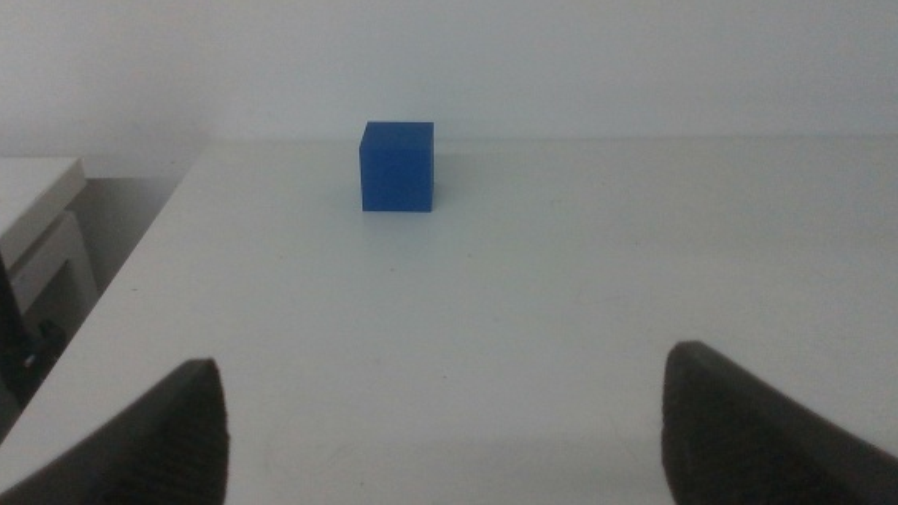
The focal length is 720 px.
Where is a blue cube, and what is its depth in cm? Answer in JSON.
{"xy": [398, 145], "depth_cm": 50.8}
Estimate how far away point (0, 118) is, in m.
0.651
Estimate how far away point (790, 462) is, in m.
0.082
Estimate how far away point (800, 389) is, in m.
0.361
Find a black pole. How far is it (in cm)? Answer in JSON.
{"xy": [26, 354], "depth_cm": 46.2}
